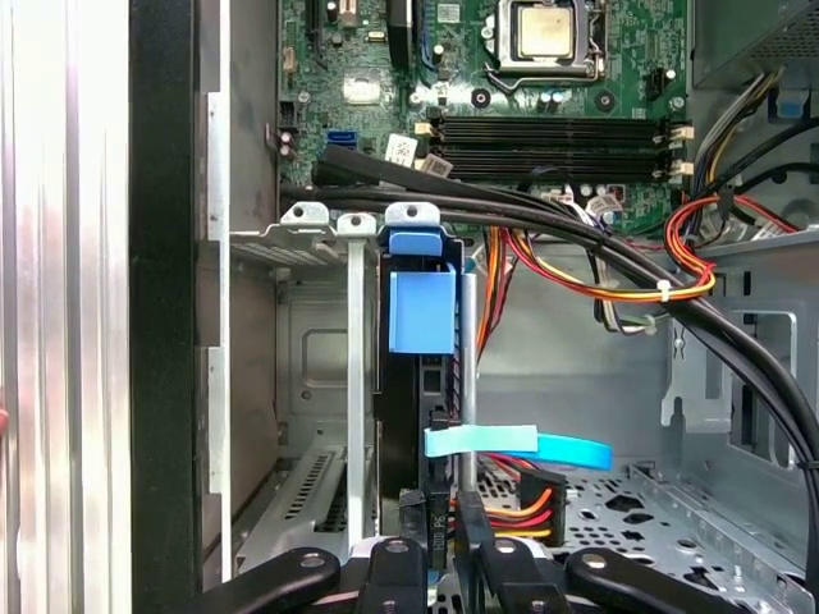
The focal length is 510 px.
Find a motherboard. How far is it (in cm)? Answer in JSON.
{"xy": [490, 92], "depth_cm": 30.2}
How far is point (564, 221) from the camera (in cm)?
24.2
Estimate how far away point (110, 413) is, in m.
0.319
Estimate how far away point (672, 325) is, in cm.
26.0
